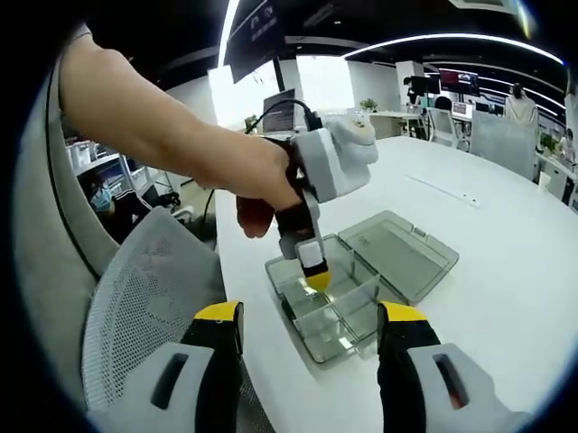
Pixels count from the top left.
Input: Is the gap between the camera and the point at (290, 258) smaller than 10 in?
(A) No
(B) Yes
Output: B
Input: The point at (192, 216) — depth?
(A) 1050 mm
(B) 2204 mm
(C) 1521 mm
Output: A
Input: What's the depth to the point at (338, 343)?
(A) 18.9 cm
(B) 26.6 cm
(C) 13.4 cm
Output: A
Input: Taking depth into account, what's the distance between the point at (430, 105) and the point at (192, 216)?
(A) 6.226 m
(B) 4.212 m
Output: B
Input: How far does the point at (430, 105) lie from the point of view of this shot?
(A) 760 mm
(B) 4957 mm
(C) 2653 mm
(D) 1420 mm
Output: C
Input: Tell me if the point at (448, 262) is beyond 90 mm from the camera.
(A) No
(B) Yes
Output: B
